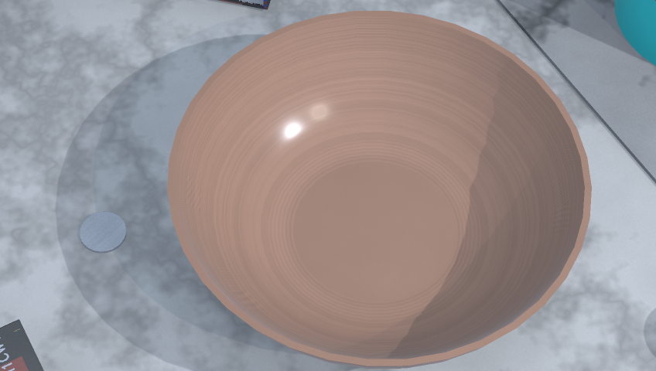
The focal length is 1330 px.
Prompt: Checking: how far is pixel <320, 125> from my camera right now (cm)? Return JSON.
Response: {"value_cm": 63.7}

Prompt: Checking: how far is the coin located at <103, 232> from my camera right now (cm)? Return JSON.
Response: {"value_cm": 61.3}

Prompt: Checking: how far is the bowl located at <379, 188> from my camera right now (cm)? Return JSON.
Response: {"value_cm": 62.6}

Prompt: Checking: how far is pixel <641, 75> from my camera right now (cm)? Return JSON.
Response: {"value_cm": 66.8}

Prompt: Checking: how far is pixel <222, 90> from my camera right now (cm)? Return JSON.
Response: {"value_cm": 60.6}

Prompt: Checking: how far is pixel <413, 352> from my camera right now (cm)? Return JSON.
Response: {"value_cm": 55.7}

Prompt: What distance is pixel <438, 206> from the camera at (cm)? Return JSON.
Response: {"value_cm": 62.2}

